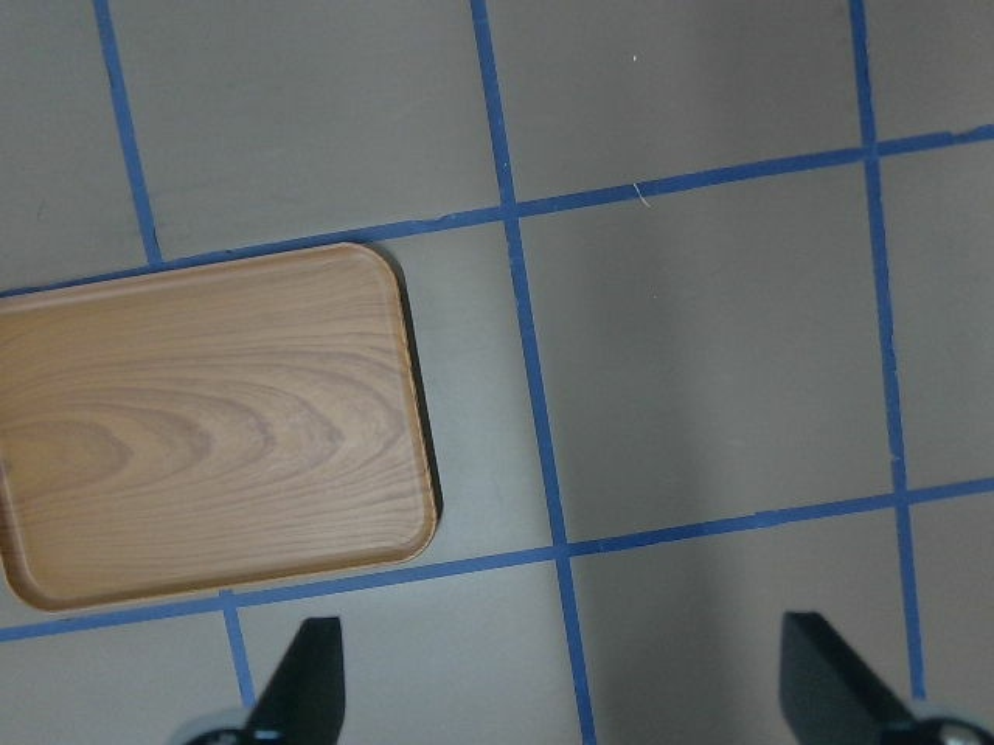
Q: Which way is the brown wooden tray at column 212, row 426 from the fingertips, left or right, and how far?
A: 216 mm left.
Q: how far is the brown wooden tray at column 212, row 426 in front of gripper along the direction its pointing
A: 339 mm.
